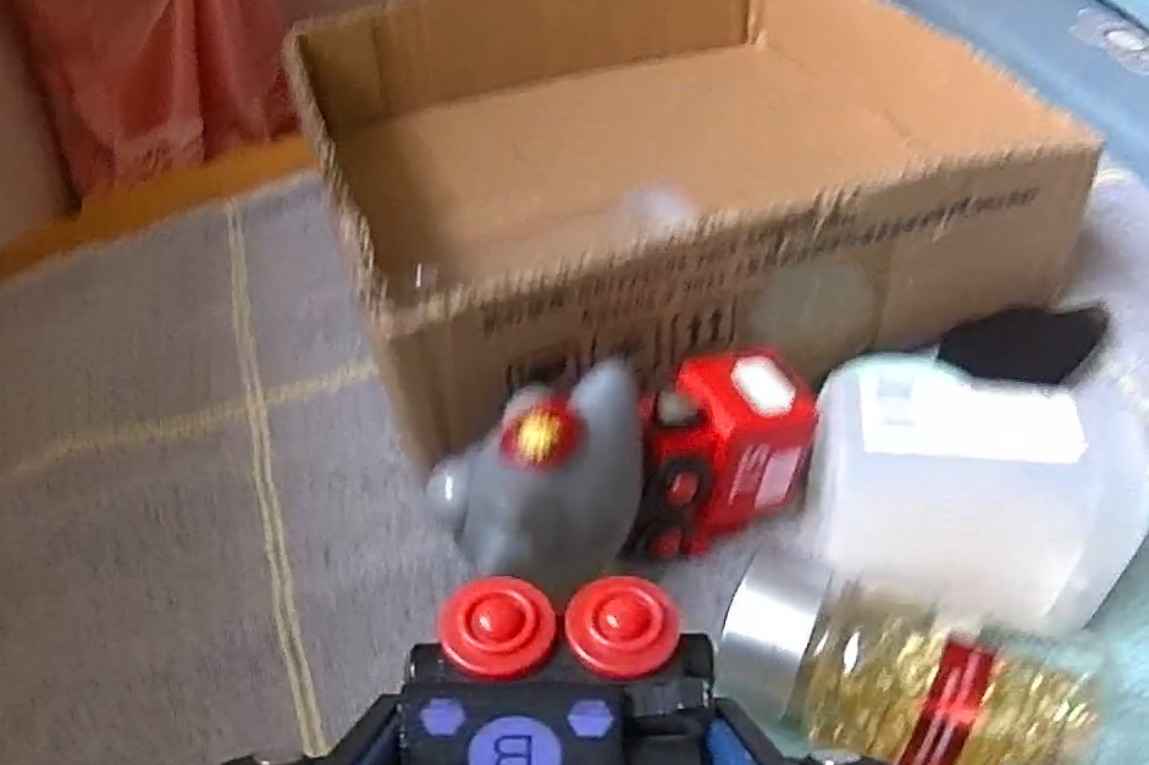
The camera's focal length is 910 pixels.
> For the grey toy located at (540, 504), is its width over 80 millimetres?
no
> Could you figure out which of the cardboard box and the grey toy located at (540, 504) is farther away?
the cardboard box
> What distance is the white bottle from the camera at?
~191 millimetres
